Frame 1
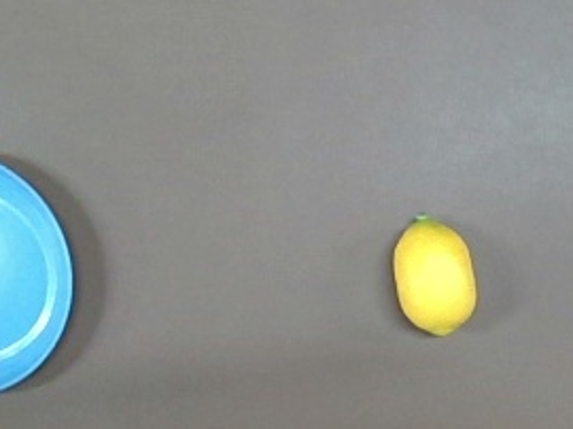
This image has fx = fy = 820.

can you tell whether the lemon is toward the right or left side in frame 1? right
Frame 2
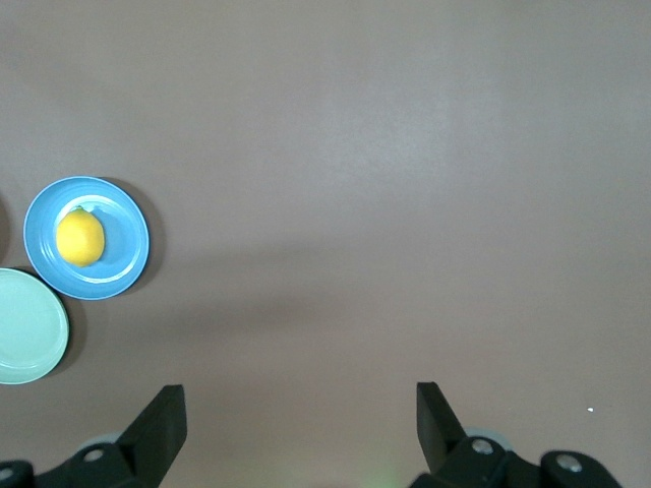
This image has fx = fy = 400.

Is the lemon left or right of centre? left
